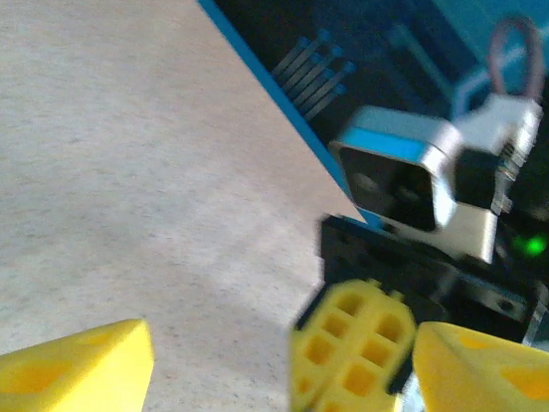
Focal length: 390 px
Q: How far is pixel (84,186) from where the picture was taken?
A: 39.1 cm.
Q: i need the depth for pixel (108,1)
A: 55.8 cm.
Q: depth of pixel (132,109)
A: 48.5 cm.
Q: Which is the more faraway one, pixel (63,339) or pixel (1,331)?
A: Pixel (1,331).
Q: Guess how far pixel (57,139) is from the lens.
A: 39.6 cm.
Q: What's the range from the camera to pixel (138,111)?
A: 48.9 cm.
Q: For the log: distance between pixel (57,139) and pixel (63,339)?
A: 37.8 cm.
